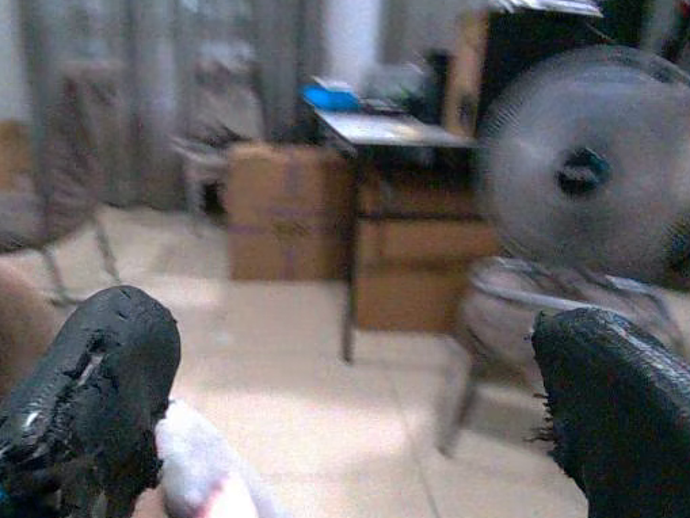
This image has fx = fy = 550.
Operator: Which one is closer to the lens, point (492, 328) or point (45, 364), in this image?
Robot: point (45, 364)
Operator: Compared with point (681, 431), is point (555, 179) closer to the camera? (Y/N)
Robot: N
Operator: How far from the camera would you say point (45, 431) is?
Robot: 6.0 centimetres
